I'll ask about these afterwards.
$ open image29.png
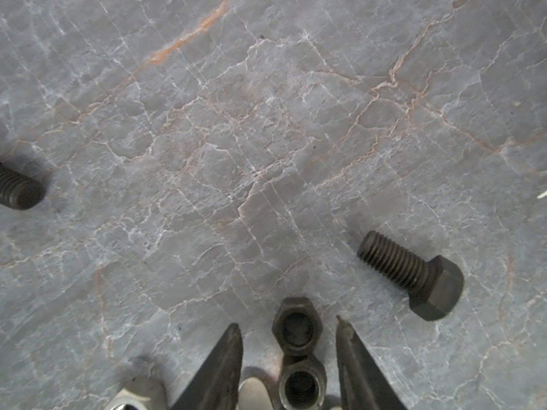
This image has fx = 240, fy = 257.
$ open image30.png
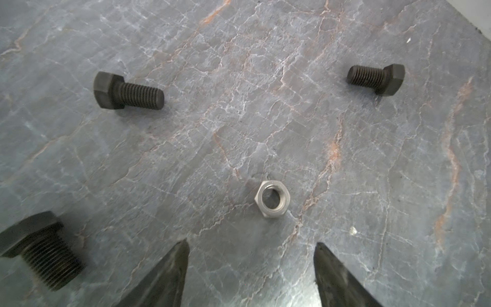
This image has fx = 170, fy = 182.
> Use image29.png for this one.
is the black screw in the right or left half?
right
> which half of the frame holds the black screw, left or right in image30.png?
left
